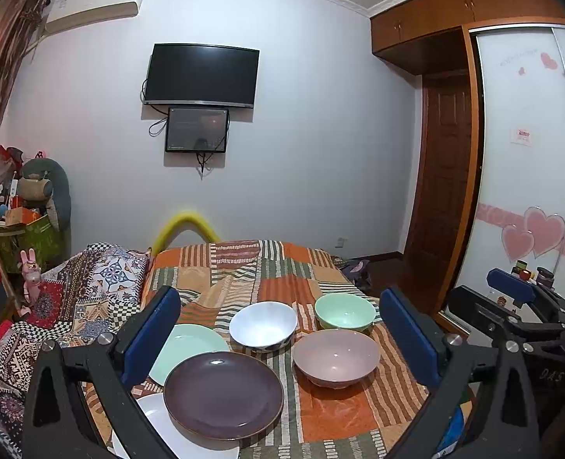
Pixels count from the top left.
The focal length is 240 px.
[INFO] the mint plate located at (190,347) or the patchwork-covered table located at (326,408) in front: The patchwork-covered table.
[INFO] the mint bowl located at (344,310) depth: 56.3 centimetres.
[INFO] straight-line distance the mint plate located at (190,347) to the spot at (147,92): 144.9 centimetres.
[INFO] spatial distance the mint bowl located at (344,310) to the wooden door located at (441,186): 194.0 centimetres.
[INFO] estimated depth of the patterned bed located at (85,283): 60.7 centimetres.
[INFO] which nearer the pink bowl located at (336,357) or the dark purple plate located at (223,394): The dark purple plate.
